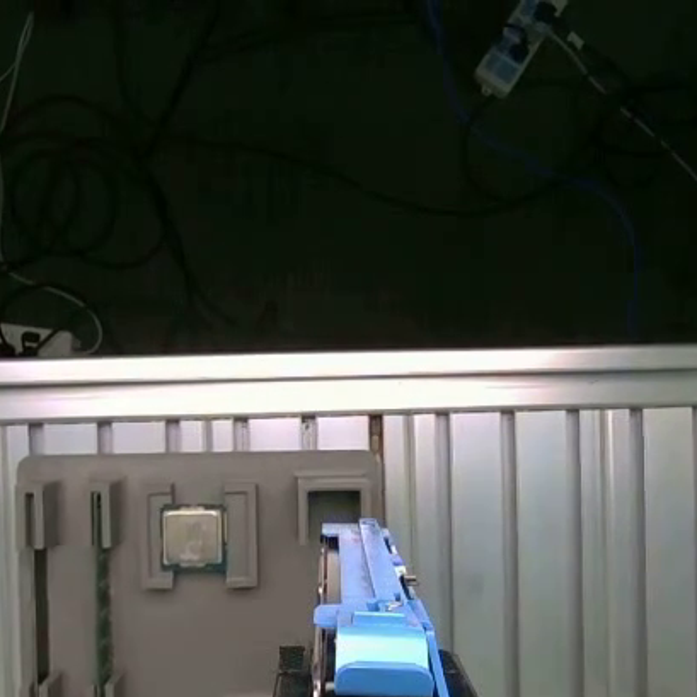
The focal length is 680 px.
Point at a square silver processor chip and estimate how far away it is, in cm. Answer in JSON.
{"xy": [191, 529], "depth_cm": 37.6}
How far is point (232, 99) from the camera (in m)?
1.22
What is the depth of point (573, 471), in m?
0.41
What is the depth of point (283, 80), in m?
1.22
